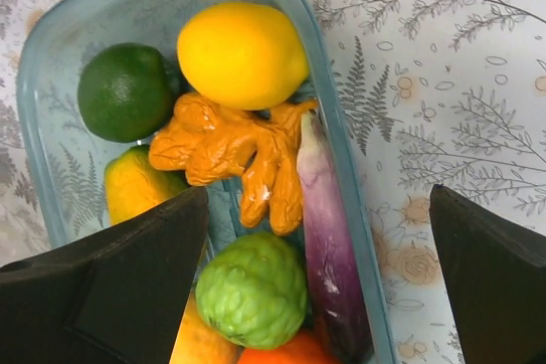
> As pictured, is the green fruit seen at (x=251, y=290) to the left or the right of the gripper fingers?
Left.
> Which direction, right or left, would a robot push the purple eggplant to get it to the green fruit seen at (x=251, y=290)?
Left.
